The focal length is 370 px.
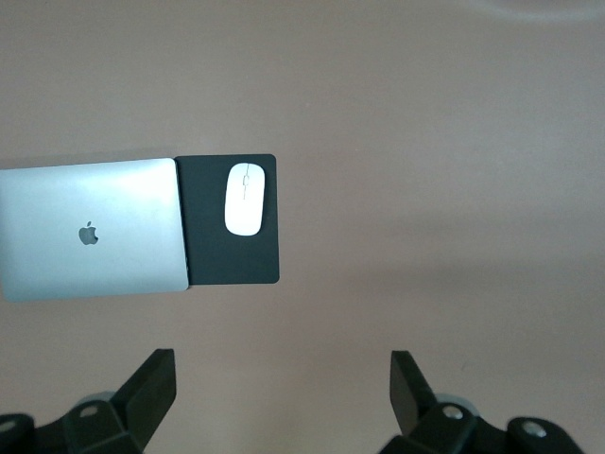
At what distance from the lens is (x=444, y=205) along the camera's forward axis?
591mm

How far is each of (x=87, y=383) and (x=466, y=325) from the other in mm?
650

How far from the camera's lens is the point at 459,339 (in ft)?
2.029

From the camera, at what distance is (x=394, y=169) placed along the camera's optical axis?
583 millimetres

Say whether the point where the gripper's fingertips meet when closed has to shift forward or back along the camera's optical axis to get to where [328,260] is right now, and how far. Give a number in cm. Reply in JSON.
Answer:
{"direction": "forward", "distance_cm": 43.4}

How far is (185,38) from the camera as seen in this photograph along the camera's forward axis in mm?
554

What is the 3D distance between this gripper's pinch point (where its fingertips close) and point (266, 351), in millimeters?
476

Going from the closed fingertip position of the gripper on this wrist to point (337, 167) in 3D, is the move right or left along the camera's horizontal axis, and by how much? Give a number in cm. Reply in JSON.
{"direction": "right", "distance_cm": 6.2}

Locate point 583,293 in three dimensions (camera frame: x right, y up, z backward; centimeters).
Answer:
(46.9, -10.6, -61.2)

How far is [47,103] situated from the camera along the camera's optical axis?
561 millimetres

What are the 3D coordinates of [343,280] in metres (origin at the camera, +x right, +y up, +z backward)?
(0.063, -0.081, -0.603)

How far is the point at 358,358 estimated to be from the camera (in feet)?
2.032

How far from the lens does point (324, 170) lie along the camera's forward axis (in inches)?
22.90

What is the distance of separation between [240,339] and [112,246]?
25.6cm

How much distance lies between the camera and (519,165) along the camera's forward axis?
586 millimetres

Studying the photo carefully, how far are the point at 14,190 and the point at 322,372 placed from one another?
1.882ft

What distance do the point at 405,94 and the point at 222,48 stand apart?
290mm

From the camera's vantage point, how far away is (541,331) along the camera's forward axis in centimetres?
61.9

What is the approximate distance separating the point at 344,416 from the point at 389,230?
0.332 meters

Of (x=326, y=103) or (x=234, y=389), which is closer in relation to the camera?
(x=326, y=103)

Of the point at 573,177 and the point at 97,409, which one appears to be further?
the point at 573,177

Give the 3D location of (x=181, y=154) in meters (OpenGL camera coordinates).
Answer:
(-0.194, 0.120, -0.574)

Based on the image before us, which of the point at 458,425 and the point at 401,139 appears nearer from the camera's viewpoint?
the point at 458,425

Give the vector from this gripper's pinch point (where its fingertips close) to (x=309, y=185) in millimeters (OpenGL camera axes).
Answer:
(17, 134, -420)

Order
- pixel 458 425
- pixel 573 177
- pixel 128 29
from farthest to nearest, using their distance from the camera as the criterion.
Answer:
pixel 573 177, pixel 128 29, pixel 458 425

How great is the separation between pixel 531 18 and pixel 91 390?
0.933 m

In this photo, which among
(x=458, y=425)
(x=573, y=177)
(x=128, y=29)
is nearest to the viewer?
(x=458, y=425)
